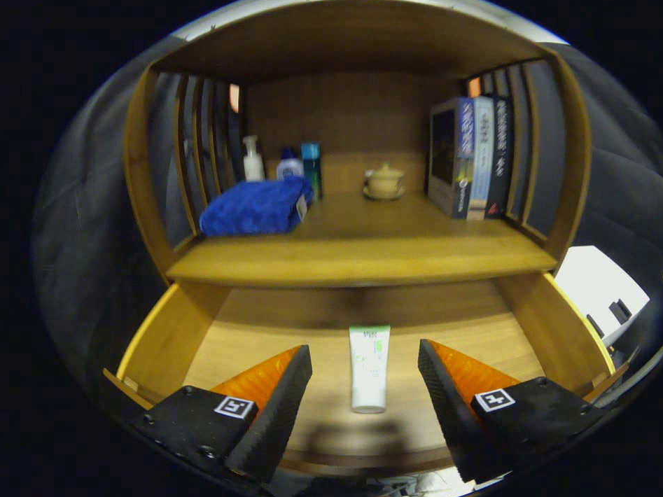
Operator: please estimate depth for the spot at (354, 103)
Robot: 0.450 meters.
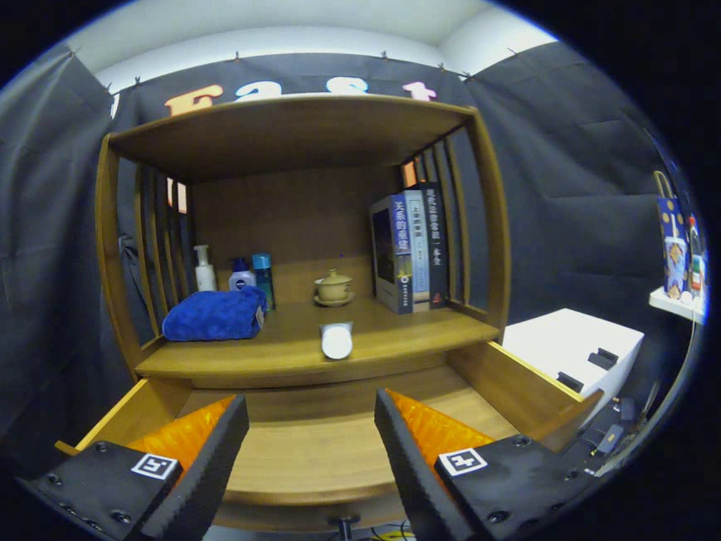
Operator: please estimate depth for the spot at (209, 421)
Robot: 0.092 meters.
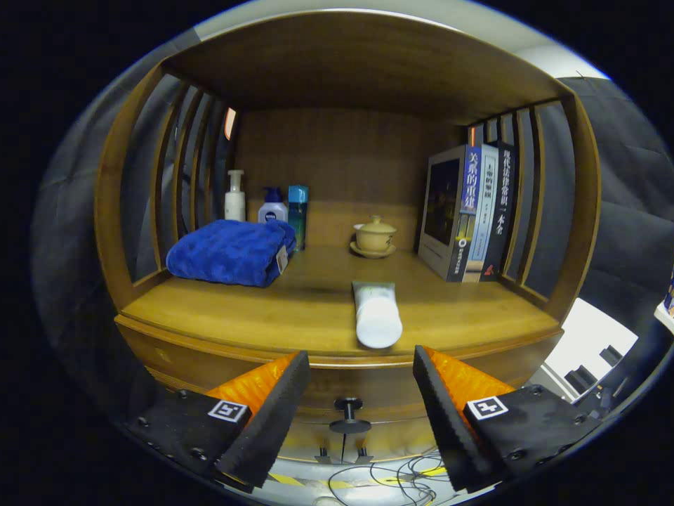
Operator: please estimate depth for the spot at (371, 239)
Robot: 0.440 meters.
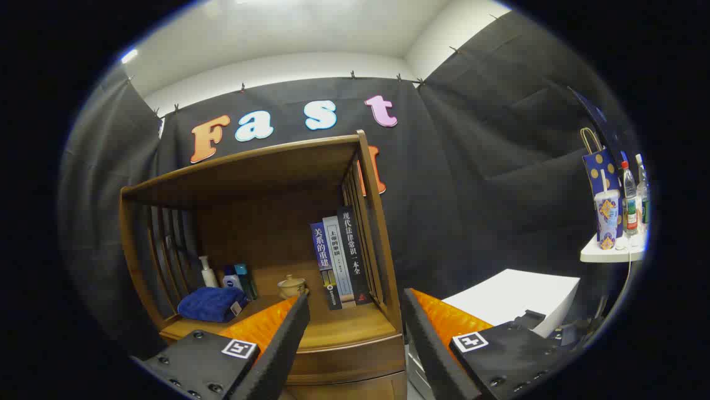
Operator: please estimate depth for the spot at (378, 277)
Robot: 0.416 meters.
